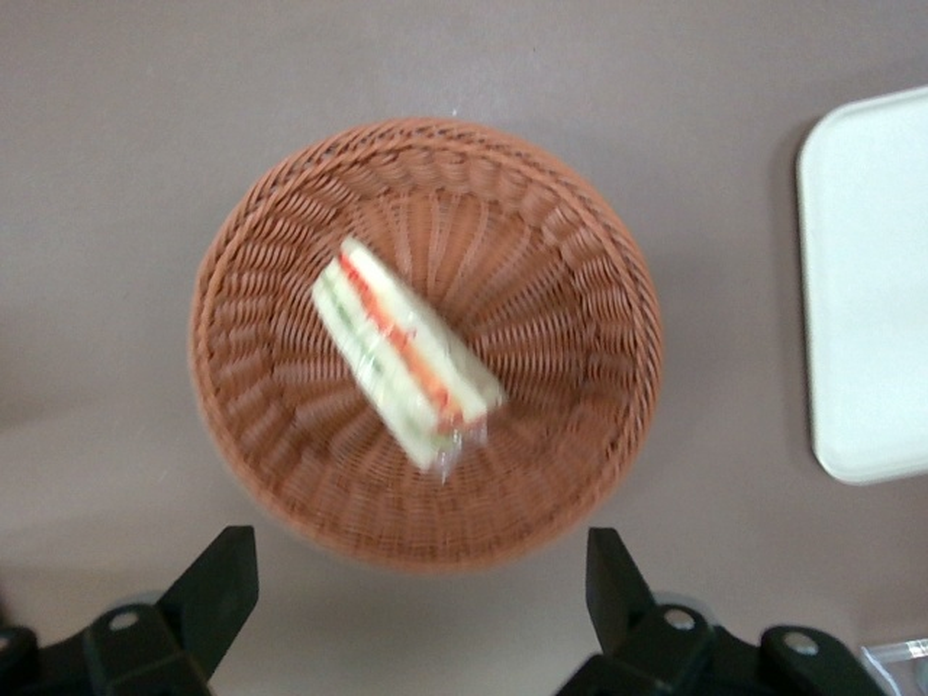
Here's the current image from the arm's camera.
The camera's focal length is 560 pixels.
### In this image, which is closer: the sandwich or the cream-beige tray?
The sandwich.

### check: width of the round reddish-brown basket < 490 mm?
Yes.

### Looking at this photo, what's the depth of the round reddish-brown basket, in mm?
Around 377 mm.

